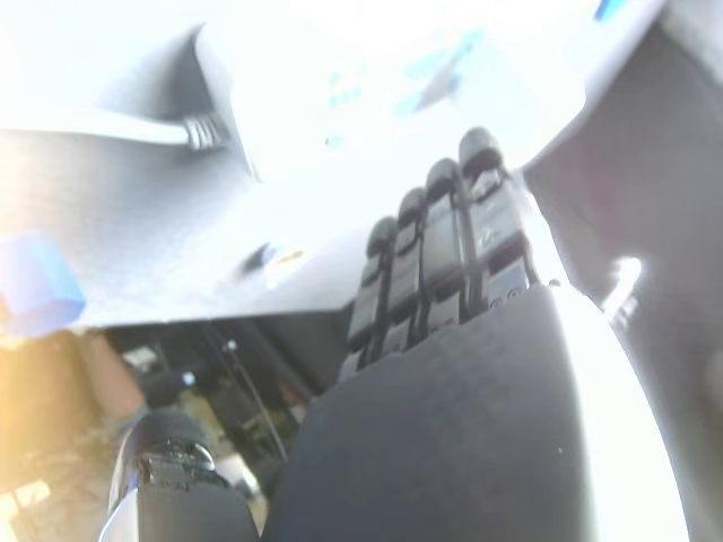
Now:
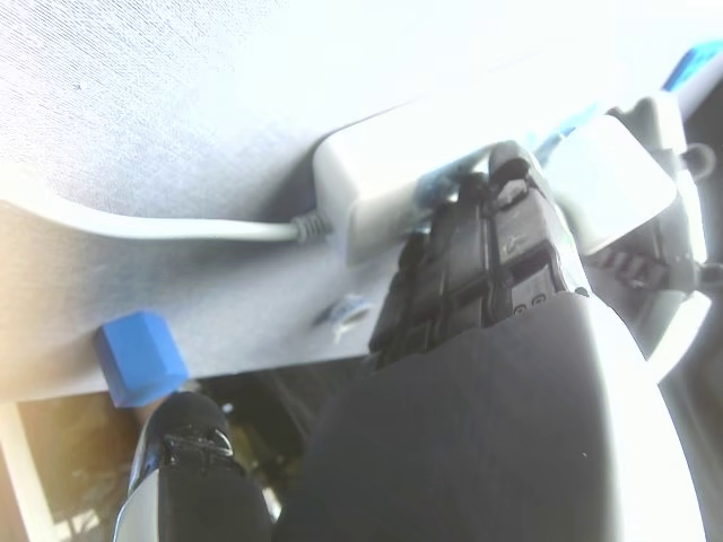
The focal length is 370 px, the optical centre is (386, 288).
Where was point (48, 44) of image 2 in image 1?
out of view
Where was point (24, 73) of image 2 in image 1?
out of view
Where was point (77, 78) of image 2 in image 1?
out of view
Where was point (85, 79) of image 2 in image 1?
out of view
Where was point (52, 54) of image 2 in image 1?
out of view
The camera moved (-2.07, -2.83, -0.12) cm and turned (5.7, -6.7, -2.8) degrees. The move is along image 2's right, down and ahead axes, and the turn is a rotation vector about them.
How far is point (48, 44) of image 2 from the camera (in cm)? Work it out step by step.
In image 1: out of view, so can't triangulate
Estimated depth ≈ 8.0 cm
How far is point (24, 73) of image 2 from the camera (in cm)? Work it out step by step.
In image 1: out of view, so can't triangulate
Estimated depth ≈ 8.2 cm
